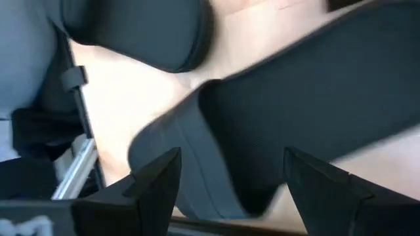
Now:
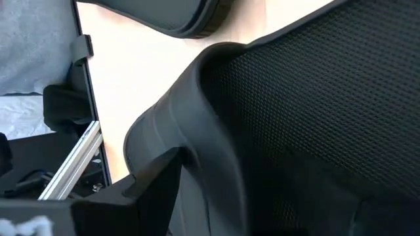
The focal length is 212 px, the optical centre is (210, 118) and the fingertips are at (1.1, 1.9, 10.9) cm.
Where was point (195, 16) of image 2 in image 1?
[187, 58]
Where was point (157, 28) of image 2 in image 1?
[154, 65]
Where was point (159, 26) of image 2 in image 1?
[156, 64]
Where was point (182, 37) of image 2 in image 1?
[176, 72]
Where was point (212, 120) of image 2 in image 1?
[210, 134]
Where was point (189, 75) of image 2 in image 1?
[190, 102]
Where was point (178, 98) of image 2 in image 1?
[183, 114]
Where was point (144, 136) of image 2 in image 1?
[151, 145]
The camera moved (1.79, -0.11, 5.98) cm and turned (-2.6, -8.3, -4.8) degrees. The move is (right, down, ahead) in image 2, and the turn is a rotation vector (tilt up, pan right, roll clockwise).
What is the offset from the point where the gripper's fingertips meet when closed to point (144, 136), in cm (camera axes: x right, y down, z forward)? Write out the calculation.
In image 1: (151, 145)
Lens distortion: small
Without the rotation = (151, 145) rotated by (2.6, 8.3, 4.8) degrees = (182, 131)
Parallax in x = 182 − 144 = 38 px
Pixels from centre = 182 − 210 = -28 px
Depth = (focal length × move right − pixels from centre × move ahead) ÷ parallax = (212 × 1.79 − (-28) × 5.98) ÷ 38 = (379.48 − (-167.44)) ÷ 38 = 546.92 ÷ 38 = 14.4 cm
Right of the camera = (x − centre x) × depth ÷ focal length = (144 − 210) × 14.4 ÷ 212 = -4.5 cm
Down from the camera = (y − centre y) × depth ÷ focal length = (136 − 118) × 14.4 ÷ 212 = 1.2 cm
From the fingertips = (right, down, depth) − fingertips = (-4.5, 1.2, 14.4) − (1.1, 1.9, 10.9) = (-5.6, -0.7, 3.5) cm
Would the fingertips close on that exact spot? no
